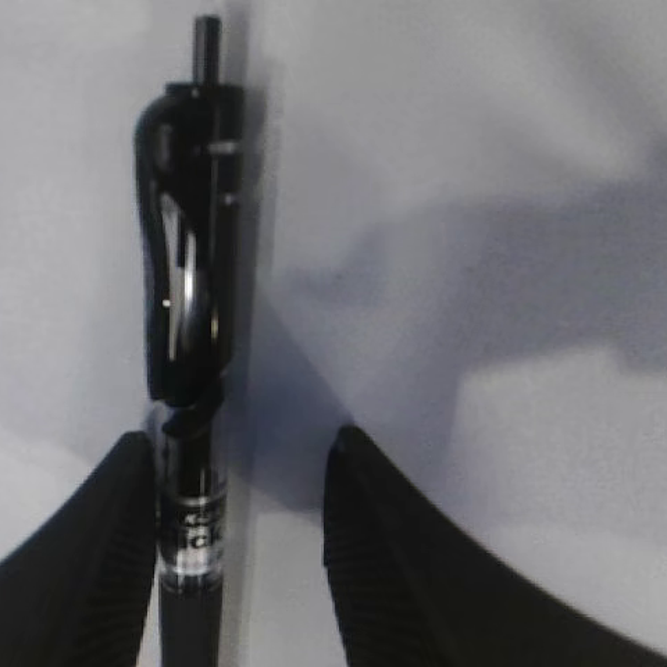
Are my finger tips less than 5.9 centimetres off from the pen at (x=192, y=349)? yes
